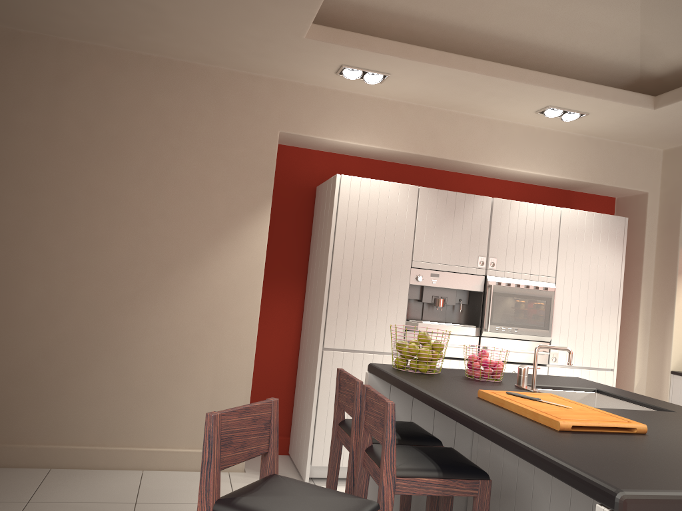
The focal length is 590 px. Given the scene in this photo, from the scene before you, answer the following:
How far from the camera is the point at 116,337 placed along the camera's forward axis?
13.9 feet

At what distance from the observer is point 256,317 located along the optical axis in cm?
448

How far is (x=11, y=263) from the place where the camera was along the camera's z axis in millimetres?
4069

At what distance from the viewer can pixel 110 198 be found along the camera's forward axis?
13.9 feet

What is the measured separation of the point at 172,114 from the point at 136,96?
27 cm

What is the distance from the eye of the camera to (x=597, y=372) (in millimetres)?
4868

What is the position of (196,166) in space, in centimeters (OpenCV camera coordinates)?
(-107, -64, 440)

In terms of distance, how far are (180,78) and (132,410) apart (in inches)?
96.6

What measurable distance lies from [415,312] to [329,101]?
1809 mm

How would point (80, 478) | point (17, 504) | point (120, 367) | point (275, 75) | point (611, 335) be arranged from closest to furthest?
1. point (17, 504)
2. point (80, 478)
3. point (120, 367)
4. point (275, 75)
5. point (611, 335)

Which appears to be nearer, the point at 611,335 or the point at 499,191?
the point at 611,335

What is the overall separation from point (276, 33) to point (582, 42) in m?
2.16

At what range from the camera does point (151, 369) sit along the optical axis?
14.0ft

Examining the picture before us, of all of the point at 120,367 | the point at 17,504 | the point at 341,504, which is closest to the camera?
the point at 341,504

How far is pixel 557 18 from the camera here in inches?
155

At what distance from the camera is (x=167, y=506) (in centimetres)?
362

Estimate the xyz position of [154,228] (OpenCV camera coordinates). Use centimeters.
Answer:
(-136, -17, 431)

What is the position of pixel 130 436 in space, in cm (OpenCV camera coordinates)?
(-151, 133, 423)

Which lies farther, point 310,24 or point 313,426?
point 313,426

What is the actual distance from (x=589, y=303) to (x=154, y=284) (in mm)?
3459

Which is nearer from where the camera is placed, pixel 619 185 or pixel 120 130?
pixel 120 130

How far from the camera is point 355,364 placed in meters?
4.35

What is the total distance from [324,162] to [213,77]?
118 cm
